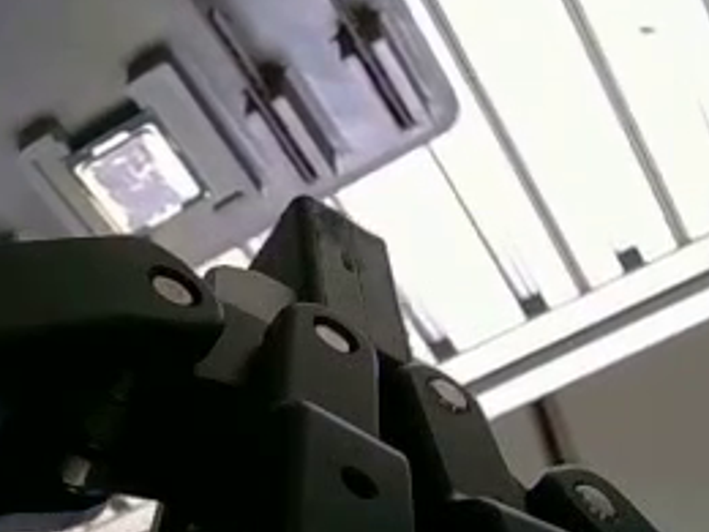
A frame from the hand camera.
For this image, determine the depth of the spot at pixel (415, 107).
34.7 cm.
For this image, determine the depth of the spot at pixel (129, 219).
37.0 cm.
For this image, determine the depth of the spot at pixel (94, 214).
37.2 cm.
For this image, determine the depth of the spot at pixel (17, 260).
10.2 cm.
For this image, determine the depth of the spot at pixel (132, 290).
10.7 cm.
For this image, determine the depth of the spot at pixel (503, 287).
41.5 cm.
